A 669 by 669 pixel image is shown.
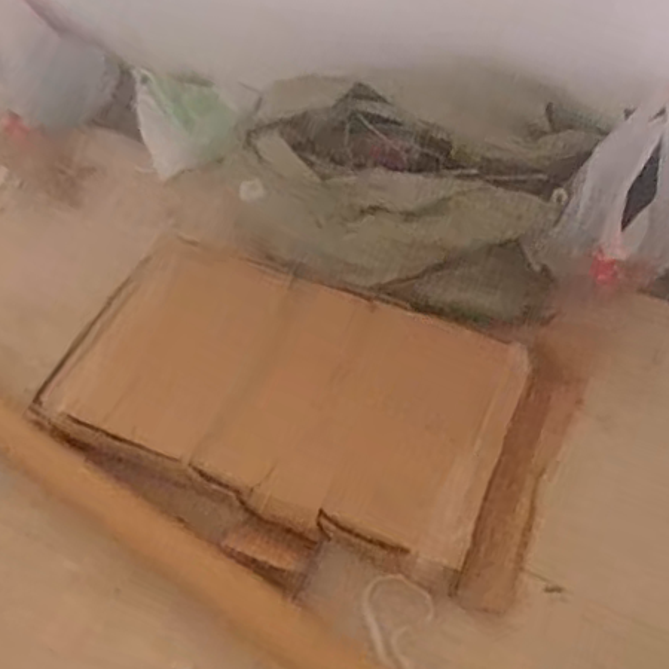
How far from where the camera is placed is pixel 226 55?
1987 mm

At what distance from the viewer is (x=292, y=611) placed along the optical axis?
128.1 centimetres

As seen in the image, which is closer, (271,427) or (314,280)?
(271,427)

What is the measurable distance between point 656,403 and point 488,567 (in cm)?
40.5

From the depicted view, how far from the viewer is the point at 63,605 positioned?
1.42m

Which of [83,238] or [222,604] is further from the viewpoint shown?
[83,238]

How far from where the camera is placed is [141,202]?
1.81 meters

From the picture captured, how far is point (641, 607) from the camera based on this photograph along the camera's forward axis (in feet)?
4.16

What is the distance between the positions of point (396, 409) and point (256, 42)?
1.01 meters

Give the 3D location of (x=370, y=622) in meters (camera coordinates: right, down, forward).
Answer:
(0.059, 0.421, 1.271)

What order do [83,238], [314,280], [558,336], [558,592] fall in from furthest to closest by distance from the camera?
[83,238], [314,280], [558,336], [558,592]

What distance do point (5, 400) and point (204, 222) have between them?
48.3 cm

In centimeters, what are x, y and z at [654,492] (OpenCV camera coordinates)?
(52.5, 25.6, 134.2)

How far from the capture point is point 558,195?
55.72 inches

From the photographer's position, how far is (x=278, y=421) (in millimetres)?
1395

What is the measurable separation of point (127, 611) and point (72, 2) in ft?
4.60

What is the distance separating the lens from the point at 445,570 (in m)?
1.27

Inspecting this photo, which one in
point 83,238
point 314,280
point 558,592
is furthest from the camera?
point 83,238

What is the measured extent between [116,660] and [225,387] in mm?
442

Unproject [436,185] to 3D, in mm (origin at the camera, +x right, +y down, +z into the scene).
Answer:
(176, -257, 1395)

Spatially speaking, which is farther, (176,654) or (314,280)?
(314,280)

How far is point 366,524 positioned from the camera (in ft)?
4.22

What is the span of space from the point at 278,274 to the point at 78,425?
436 millimetres
